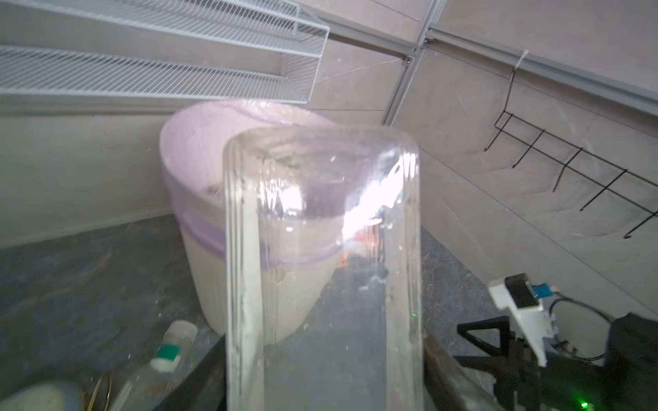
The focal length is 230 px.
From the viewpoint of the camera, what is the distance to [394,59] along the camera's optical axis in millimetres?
697

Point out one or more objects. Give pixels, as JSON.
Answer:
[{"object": "clear bottle", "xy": [320, 249]}]

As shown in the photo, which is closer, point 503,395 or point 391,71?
point 503,395

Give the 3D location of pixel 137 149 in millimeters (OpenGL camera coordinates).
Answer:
(-366, 82, -441)

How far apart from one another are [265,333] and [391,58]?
0.780 m

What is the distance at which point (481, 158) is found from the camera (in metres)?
0.646

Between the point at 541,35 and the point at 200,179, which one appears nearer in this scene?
the point at 200,179

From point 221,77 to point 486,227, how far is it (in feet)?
2.486

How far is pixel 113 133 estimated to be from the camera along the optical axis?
1.332 feet

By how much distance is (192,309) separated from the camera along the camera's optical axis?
39.8cm

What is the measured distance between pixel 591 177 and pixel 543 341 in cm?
41.7

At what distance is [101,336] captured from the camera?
1.113 feet

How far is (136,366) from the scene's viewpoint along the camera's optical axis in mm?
326

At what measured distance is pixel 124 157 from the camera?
0.435 m

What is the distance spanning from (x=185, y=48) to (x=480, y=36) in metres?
0.685

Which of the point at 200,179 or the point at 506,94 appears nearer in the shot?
the point at 200,179

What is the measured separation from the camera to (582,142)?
49.3 cm

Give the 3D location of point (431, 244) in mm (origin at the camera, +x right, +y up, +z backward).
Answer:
(314, -143, -705)
